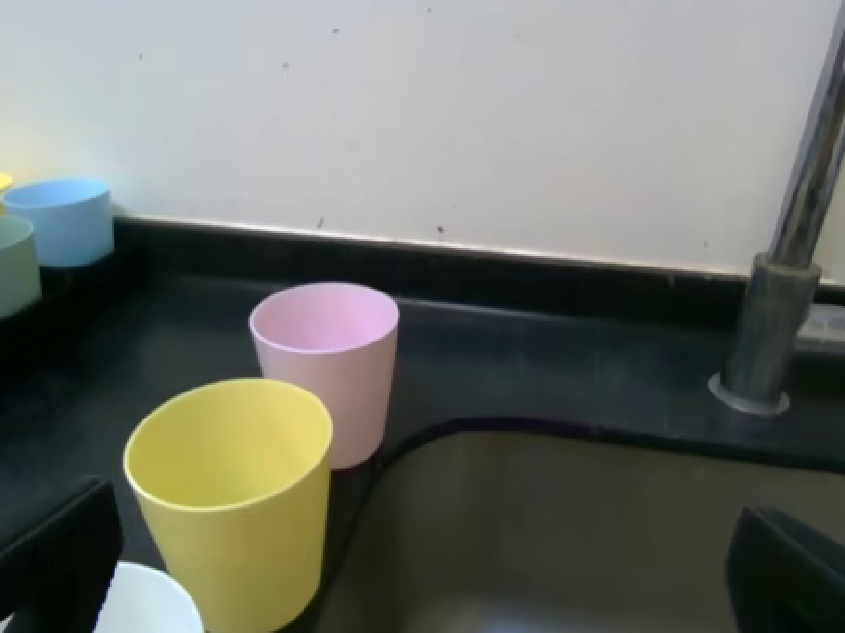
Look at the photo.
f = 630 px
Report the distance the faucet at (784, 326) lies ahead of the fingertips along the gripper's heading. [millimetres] 256 millimetres
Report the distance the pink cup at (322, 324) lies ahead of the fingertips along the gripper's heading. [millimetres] 237 millimetres
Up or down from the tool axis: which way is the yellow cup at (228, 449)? down
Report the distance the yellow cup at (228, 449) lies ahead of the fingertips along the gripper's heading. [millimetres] 138 millimetres
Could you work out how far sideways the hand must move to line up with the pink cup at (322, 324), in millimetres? 63 millimetres to the left
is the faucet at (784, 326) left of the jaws no
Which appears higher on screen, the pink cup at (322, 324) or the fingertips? the pink cup at (322, 324)
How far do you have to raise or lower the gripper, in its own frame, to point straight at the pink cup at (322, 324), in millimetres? 106 millimetres down
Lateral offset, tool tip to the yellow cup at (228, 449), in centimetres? 8.9 centimetres to the left
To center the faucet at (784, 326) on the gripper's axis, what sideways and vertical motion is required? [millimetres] 211 millimetres to the right, 116 millimetres down
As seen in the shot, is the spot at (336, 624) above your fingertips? no
